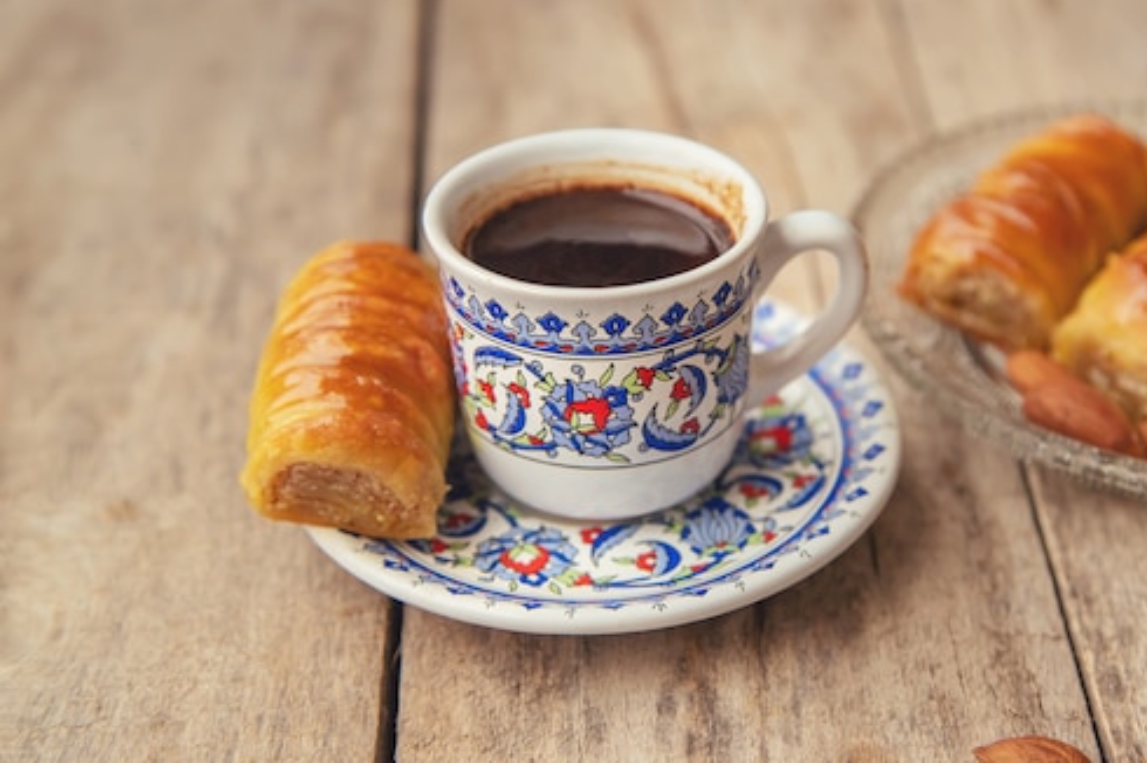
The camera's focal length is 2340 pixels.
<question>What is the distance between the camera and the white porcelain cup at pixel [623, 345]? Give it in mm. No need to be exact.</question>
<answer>Estimated at 402 millimeters.</answer>
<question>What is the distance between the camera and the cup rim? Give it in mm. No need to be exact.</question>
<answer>Estimated at 438 millimeters.</answer>
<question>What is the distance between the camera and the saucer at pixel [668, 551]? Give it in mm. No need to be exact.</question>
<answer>Estimated at 417 millimeters.</answer>
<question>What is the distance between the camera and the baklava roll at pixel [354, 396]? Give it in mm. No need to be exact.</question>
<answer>Estimated at 408 millimeters.</answer>
